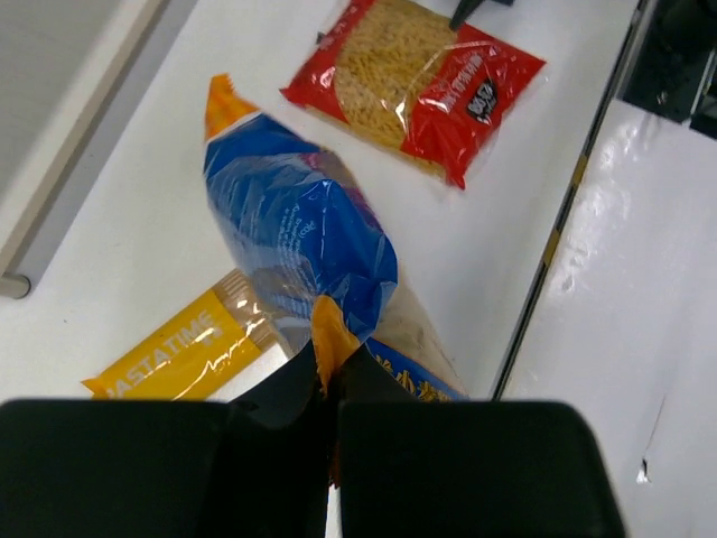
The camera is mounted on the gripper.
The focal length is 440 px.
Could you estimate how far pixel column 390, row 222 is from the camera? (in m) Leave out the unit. 0.467
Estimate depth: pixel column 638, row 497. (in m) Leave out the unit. 0.423
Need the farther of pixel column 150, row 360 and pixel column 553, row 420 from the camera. pixel column 150, row 360
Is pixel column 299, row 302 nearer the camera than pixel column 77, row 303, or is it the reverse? pixel column 299, row 302
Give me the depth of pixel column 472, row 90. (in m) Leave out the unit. 0.455
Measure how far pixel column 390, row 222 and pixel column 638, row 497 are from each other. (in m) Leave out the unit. 0.364
